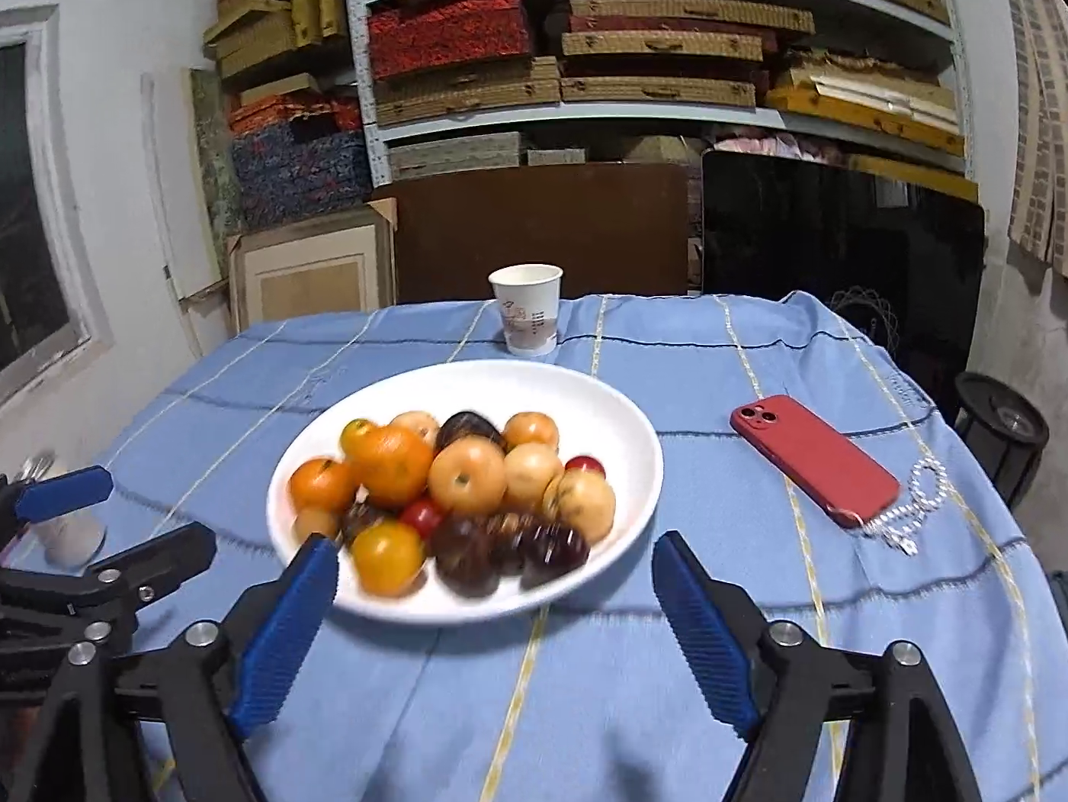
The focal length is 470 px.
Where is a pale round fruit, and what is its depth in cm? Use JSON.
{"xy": [530, 466], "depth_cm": 26.6}
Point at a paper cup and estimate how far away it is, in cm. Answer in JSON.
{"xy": [525, 291], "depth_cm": 44.2}
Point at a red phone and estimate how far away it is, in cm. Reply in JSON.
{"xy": [843, 480], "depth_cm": 26.3}
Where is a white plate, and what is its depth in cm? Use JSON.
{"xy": [598, 421], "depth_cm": 33.9}
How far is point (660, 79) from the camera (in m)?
0.943
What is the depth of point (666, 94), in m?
0.962
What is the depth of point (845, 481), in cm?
26.1
